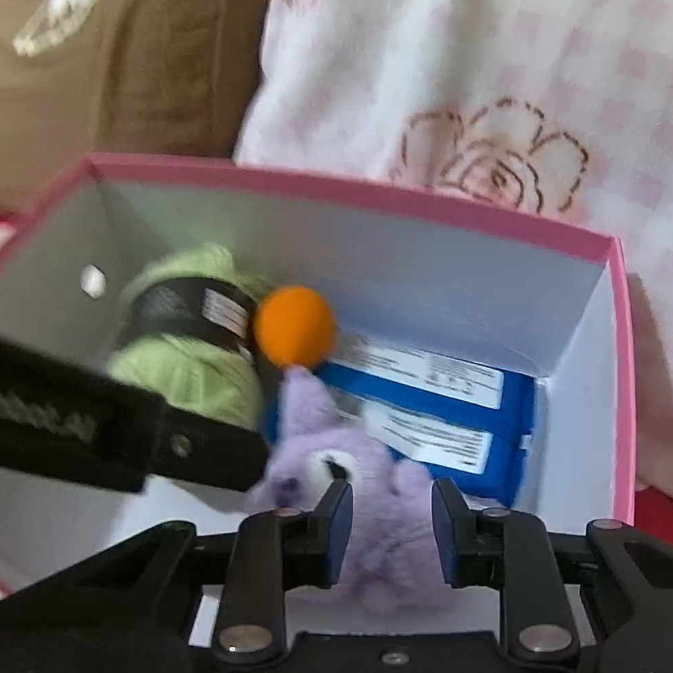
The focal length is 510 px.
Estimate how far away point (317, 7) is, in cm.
22.3
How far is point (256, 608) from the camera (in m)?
0.064
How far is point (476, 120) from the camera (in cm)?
22.2
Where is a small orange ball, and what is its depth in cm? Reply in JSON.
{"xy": [295, 323], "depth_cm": 23.2}
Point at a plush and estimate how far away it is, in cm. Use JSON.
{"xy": [389, 566], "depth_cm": 19.2}
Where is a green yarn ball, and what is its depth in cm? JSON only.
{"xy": [200, 378], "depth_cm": 19.7}
